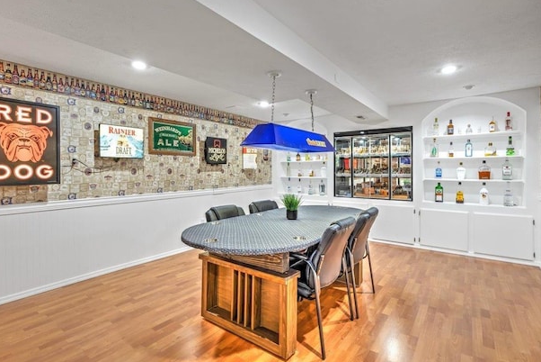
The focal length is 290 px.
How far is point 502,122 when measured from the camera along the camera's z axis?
4377mm

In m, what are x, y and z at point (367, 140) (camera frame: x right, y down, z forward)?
(1.89, -0.80, 5.66)

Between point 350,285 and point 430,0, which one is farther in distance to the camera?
point 350,285

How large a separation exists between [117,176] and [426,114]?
4.93 m

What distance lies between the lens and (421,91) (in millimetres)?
4122

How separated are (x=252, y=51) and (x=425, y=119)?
3.86m

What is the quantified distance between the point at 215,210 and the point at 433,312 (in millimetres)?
2458

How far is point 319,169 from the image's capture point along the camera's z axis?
6.40m

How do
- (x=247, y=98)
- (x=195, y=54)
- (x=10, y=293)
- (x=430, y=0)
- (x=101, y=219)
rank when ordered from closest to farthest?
(x=430, y=0) → (x=195, y=54) → (x=10, y=293) → (x=101, y=219) → (x=247, y=98)

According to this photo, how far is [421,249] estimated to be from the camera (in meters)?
4.80

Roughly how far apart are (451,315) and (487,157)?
285 cm

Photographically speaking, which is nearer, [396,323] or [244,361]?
[244,361]

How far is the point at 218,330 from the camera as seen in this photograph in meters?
2.46

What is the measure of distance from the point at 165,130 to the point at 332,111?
259 cm

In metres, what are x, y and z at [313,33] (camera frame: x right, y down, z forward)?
(0.35, -1.22, 2.39)

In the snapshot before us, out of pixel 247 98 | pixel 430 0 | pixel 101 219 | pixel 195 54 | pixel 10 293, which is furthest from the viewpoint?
pixel 247 98

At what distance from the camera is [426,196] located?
5010 mm

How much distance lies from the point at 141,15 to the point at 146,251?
3.42m

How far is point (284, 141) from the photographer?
9.23 ft

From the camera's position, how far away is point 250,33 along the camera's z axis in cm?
194

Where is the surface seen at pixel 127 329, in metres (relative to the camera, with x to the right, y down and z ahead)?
(-1.23, 1.27, 2.46)

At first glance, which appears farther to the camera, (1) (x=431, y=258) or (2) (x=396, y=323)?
(1) (x=431, y=258)

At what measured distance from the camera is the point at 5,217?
2.93m
